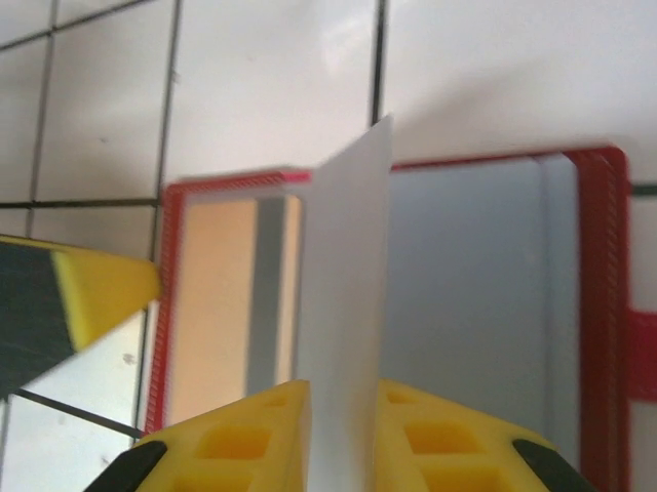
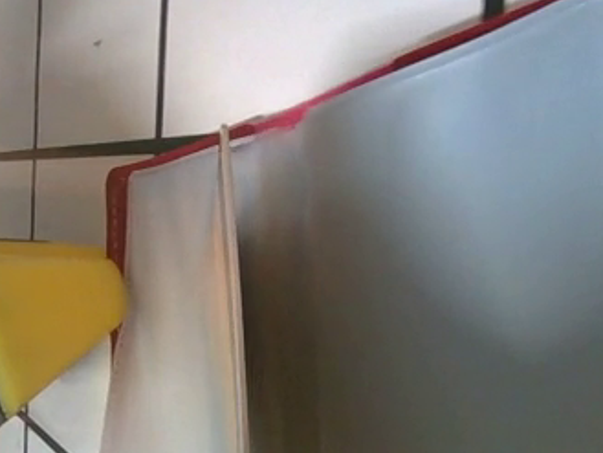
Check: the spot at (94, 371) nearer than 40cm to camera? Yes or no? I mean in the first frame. yes
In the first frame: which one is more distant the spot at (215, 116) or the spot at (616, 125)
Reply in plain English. When the spot at (215, 116) and the spot at (616, 125) are compared by camera distance, the farther is the spot at (215, 116).
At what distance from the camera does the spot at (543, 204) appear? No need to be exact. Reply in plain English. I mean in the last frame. The depth of the spot at (543, 204) is 9cm.
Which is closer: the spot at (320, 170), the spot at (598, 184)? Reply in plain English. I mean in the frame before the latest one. Of the spot at (320, 170) and the spot at (598, 184), nearest the camera position is the spot at (598, 184).
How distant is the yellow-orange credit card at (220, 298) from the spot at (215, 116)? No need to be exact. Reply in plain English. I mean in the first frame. The vector from the spot at (215, 116) to the yellow-orange credit card at (220, 298) has a length of 8cm.
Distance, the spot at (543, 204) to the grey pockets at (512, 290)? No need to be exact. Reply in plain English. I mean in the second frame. The segment joining the spot at (543, 204) and the grey pockets at (512, 290) has a length of 1cm.
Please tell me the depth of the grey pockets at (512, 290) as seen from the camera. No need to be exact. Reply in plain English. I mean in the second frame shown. The camera sees the grey pockets at (512, 290) at a depth of 9cm.
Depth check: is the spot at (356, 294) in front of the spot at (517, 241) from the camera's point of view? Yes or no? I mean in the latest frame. no
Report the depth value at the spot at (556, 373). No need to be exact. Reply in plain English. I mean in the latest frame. The spot at (556, 373) lies at roughly 9cm from the camera.
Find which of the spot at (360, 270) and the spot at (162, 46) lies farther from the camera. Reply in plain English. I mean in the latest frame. Depth comparison of the spot at (360, 270) and the spot at (162, 46): the farther is the spot at (162, 46).
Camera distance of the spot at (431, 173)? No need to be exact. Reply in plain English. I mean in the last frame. Seen from the camera, the spot at (431, 173) lies at a depth of 10cm.
